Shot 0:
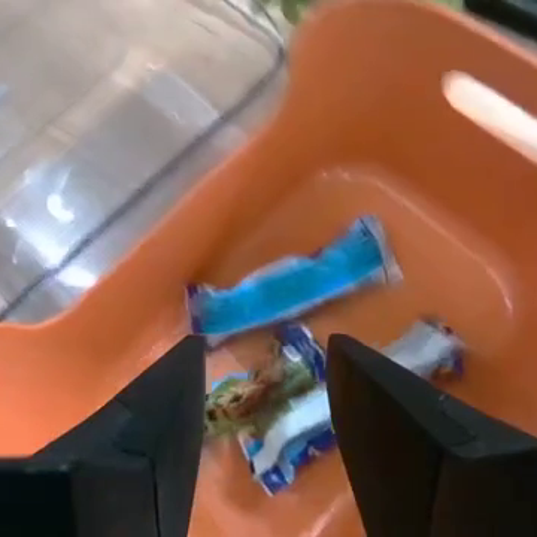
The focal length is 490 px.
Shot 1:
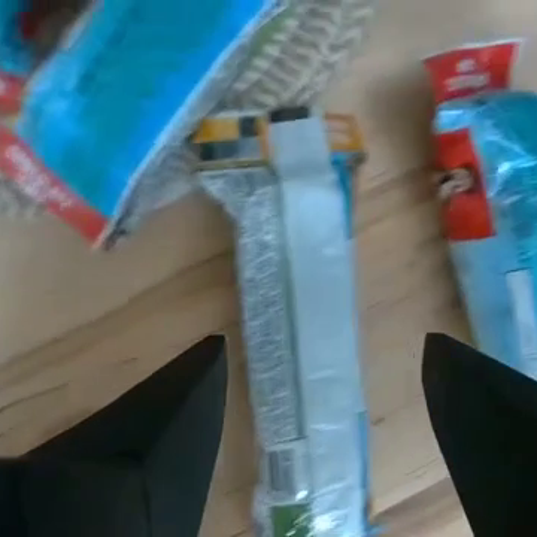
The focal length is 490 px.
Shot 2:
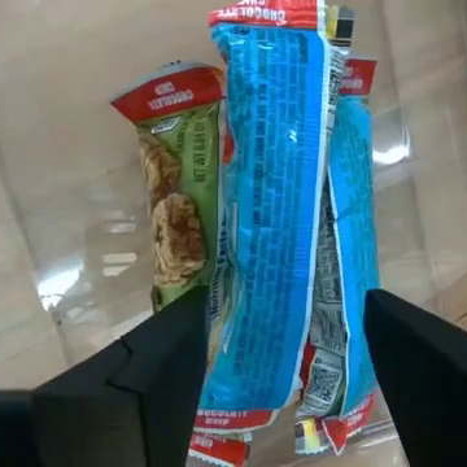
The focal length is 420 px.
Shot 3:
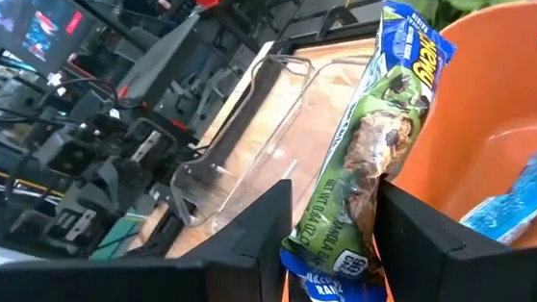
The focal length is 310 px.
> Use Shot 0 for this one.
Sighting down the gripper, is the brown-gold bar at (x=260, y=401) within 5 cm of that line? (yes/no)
no
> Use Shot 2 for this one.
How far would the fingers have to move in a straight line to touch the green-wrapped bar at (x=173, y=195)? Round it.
approximately 5 cm
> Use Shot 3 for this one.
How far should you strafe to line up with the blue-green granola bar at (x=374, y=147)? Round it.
1 cm right
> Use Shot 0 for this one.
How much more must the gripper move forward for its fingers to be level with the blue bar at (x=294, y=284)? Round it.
approximately 16 cm
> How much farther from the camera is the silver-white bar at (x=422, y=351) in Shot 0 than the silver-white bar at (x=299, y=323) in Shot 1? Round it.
15 cm
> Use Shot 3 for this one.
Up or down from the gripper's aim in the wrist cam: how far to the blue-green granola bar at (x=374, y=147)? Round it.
2 cm up
